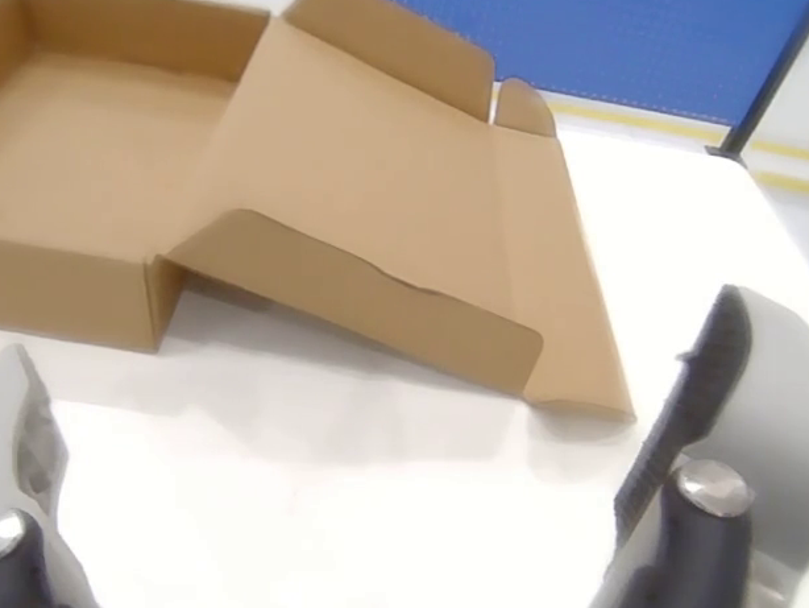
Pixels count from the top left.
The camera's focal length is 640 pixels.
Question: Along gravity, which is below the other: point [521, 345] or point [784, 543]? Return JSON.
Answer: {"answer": "point [521, 345]"}

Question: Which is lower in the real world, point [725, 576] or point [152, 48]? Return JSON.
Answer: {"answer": "point [152, 48]"}

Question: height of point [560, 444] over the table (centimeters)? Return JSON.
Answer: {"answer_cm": 0.0}

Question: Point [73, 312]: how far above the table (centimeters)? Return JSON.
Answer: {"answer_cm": 2.4}

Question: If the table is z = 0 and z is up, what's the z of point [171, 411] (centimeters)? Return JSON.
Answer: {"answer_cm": 0.0}

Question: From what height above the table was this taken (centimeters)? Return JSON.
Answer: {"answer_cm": 27.1}

